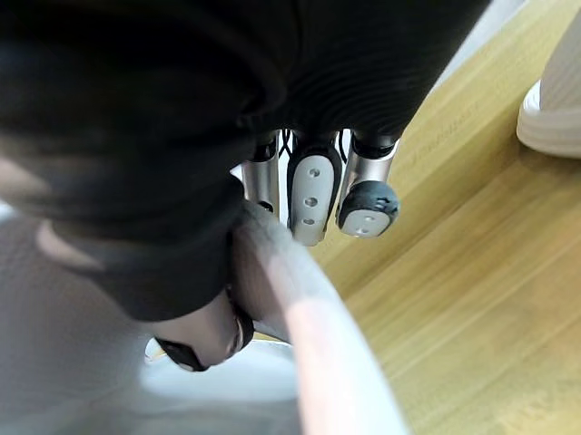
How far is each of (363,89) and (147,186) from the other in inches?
1.99

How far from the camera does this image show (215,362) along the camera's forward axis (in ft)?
0.250

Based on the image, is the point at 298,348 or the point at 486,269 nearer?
the point at 298,348

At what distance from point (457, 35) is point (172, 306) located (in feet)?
0.269

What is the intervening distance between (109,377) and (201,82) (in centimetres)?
7.7

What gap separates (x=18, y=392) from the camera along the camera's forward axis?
0.203 feet

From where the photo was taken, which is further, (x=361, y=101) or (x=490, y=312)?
(x=490, y=312)

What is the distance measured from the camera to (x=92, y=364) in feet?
0.225

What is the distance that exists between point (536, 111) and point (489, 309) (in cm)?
11.4

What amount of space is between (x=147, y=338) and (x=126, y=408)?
0.064 ft

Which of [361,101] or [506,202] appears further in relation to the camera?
[506,202]

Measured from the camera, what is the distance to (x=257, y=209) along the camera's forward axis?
81 millimetres

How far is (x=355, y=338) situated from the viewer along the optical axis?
0.063 metres

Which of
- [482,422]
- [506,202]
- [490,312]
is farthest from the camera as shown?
[506,202]

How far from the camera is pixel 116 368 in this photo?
72 mm

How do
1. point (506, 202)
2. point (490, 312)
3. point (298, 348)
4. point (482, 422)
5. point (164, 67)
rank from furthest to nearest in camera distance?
point (506, 202) > point (490, 312) > point (482, 422) > point (298, 348) > point (164, 67)

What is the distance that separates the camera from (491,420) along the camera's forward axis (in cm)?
10.5

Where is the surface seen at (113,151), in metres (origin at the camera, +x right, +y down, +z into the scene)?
(-0.026, -0.012, 0.042)

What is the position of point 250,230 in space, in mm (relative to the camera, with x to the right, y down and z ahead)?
(-9, 1, 75)

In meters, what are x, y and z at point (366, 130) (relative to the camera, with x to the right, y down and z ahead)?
(0.025, -0.029, 0.081)

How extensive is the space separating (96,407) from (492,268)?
17.9cm

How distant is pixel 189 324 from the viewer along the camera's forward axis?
67mm

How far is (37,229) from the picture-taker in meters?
0.048
